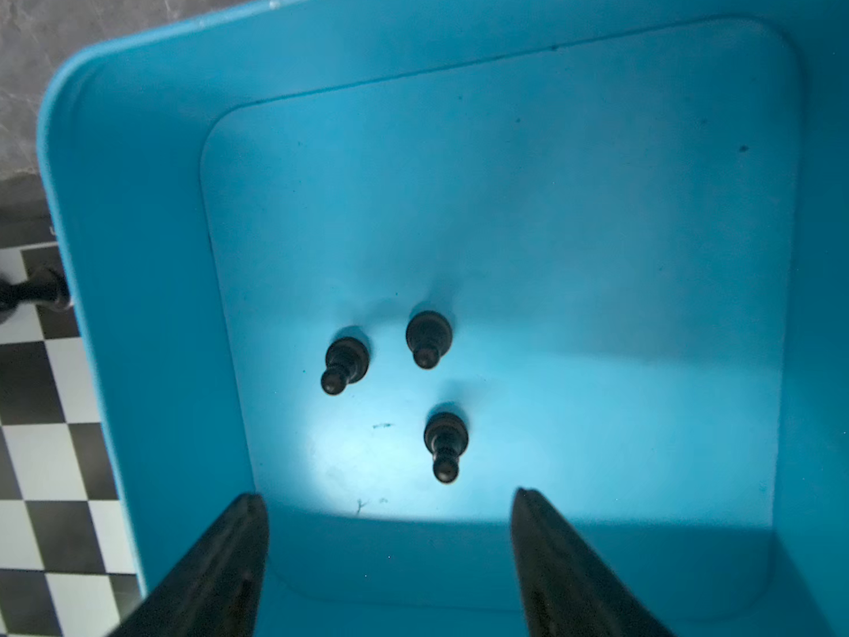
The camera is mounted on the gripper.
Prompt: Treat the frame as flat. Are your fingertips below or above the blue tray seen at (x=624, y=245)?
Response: Below

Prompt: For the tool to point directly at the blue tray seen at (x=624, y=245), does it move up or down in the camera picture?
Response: Up

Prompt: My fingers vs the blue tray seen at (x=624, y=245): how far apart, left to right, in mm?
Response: Right: 75 millimetres

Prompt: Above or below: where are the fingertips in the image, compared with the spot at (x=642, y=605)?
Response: Above

